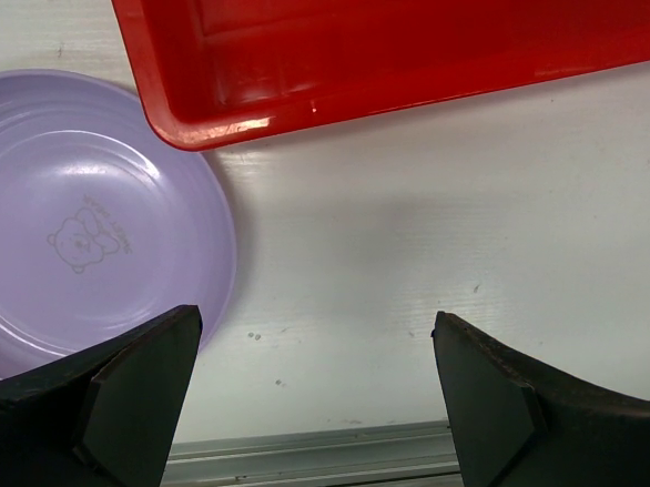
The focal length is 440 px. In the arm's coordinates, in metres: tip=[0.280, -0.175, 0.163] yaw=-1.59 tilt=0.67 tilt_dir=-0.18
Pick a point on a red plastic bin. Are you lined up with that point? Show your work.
Red plastic bin: pixel (232, 71)
Spot straight below the gripper: (295, 246)
Offset right in the picture ≈ -0.037 m
Offset up in the picture ≈ 0.108 m
Picture right, in the arm's axes = (cos(yaw), sin(yaw)) = (cos(-1.59), sin(-1.59)) = (-0.019, -1.000)
Picture up, in the arm's axes = (-sin(yaw), cos(yaw)) = (1.000, -0.019)
Move = offset right * picture right + offset up * picture up = -0.037 * (-0.019, -1.000) + 0.108 * (1.000, -0.019) = (0.109, 0.035) m
New position = tip + move = (0.280, -0.175) + (0.109, 0.035) = (0.389, -0.140) m
Length of the move = sqrt(0.109^2 + 0.035^2) = 0.114 m
Lined up (within 0.02 m)? 0.114 >= 0.02, so no
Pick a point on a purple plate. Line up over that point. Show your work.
Purple plate: pixel (105, 222)
Spot straight below the gripper: (295, 246)
Offset right in the picture ≈ -0.121 m
Offset up in the picture ≈ 0.018 m
Picture right, in the arm's axes = (cos(yaw), sin(yaw)) = (cos(-1.59), sin(-1.59)) = (-0.019, -1.000)
Picture up, in the arm's axes = (-sin(yaw), cos(yaw)) = (1.000, -0.019)
Move = offset right * picture right + offset up * picture up = -0.121 * (-0.019, -1.000) + 0.018 * (1.000, -0.019) = (0.020, 0.121) m
New position = tip + move = (0.280, -0.175) + (0.020, 0.121) = (0.300, -0.054) m
Length of the move = sqrt(0.020^2 + 0.121^2) = 0.123 m
Lined up to begin with (within 0.02 m)? 0.123 >= 0.02, so no
